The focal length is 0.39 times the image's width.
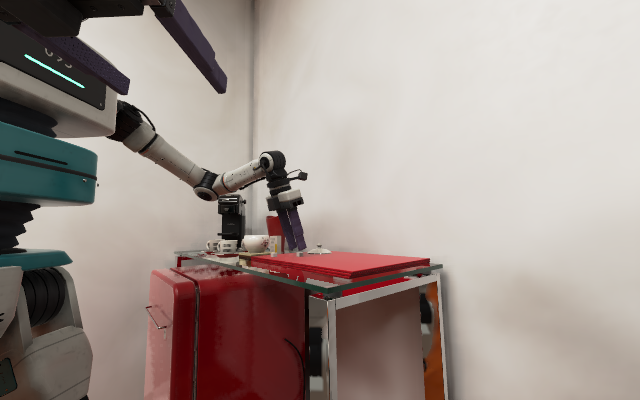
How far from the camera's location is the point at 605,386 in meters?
0.48

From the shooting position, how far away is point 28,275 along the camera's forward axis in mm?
566

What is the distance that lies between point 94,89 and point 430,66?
845 mm

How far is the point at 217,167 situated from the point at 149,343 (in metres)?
0.89

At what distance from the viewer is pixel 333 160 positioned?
1076mm

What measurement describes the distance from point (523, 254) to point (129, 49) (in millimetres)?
1773

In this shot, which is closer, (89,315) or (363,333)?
(363,333)

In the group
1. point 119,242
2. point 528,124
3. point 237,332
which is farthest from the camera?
point 119,242

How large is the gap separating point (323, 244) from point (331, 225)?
93mm

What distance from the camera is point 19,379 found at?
496 mm

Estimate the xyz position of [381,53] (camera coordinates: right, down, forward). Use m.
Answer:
(0.214, -0.510, 0.917)

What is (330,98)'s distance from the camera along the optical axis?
111.4 centimetres

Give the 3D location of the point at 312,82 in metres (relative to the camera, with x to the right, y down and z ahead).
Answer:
(-0.035, -0.543, 1.219)

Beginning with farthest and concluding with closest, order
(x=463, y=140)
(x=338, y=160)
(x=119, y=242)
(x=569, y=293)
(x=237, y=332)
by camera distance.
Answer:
(x=119, y=242), (x=338, y=160), (x=237, y=332), (x=463, y=140), (x=569, y=293)

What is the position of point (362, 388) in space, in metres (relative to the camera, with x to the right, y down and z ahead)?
(0.145, 0.641, 0.896)

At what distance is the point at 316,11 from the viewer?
4.026 ft

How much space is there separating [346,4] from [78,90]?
3.245ft

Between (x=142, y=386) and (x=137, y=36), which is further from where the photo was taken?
(x=137, y=36)

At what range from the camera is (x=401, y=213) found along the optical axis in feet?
2.69

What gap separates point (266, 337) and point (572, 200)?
959 mm

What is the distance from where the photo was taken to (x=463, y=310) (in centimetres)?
66.7

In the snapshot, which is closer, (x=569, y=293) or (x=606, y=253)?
(x=606, y=253)

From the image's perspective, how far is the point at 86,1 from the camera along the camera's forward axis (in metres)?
0.21
